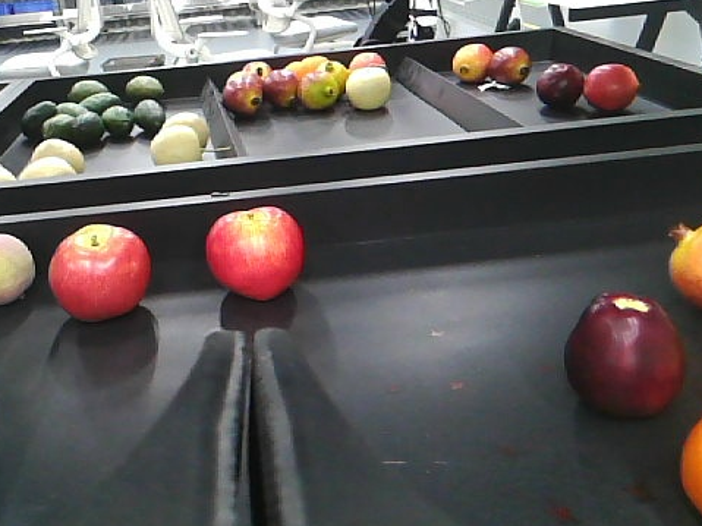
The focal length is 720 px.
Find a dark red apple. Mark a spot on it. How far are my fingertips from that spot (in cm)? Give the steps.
Where the fingertips would meet: at (247, 385), depth ~ 12.0 cm
Dark red apple: at (623, 356), depth ~ 48.9 cm
Ahead = object depth - fingertip depth = 48.9 - 12.0 = 36.9 cm
Right of the fingertips ~ 25.2 cm
Down from the fingertips ~ 7.2 cm
Distance = sqrt(ahead**2 + right**2 + down**2) = sqrt(36.9**2 + 25.2**2 + 7.2**2) = 45.3 cm
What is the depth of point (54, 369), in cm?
65.3
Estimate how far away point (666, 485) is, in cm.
45.7
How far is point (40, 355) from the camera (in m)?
0.679
